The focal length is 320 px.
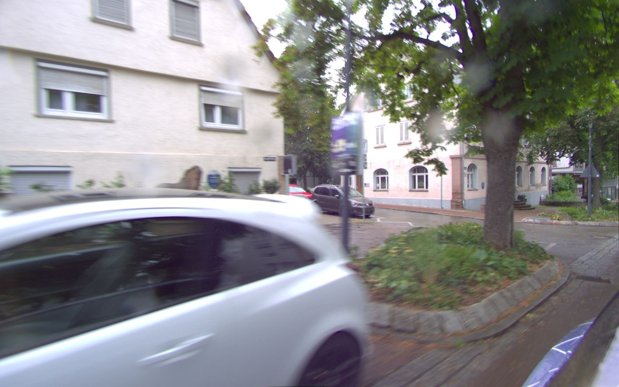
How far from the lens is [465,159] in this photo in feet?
66.1

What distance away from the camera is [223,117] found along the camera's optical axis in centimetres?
1139

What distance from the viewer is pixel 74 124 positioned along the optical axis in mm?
8753

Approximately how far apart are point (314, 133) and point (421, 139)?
2516 centimetres

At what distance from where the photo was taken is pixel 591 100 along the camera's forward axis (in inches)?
375

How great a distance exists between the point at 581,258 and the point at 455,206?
45.0 ft

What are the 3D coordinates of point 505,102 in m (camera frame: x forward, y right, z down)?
(6.82, 4.27, -1.79)

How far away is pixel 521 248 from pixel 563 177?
112 feet

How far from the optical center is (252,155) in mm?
11646

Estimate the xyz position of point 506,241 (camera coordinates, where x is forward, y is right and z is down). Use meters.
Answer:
(6.82, 4.30, 1.06)

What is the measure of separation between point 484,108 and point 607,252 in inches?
197

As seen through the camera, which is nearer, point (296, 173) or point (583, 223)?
point (296, 173)

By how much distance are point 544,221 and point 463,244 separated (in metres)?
12.0

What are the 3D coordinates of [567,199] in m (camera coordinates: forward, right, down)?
(28.44, 23.29, 0.80)

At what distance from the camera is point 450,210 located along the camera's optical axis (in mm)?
19771

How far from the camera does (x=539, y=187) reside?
2918 cm

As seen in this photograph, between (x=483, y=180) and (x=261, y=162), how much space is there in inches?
677

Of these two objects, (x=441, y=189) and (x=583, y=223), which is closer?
(x=583, y=223)

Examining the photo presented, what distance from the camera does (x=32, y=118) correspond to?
8247 millimetres

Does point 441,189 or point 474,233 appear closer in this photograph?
point 474,233

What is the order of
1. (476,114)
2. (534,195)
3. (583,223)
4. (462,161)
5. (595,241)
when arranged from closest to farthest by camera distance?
(476,114), (595,241), (583,223), (462,161), (534,195)

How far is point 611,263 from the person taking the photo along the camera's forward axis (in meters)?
6.73

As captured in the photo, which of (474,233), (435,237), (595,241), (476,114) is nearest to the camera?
(476,114)
